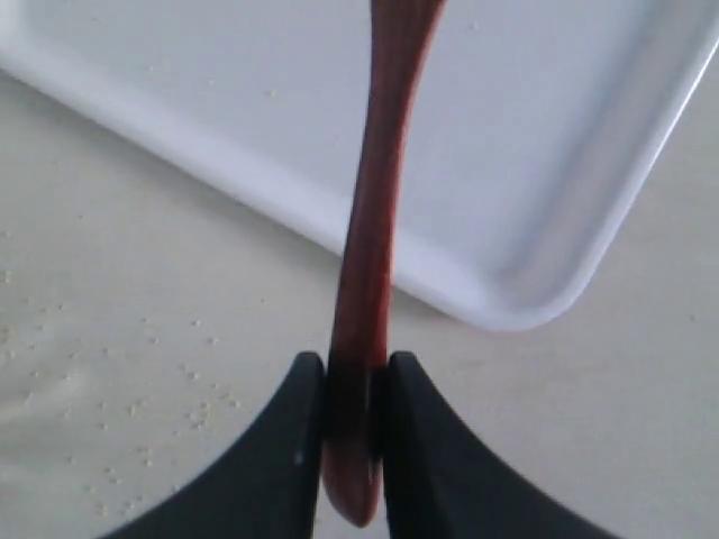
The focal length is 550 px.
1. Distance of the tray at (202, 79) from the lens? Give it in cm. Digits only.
22
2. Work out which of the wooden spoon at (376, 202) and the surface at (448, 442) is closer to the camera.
surface at (448, 442)
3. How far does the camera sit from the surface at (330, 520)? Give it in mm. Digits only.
213
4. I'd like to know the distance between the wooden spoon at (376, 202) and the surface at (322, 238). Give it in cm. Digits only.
10
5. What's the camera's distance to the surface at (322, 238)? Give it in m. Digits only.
0.21
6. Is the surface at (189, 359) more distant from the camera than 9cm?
Yes
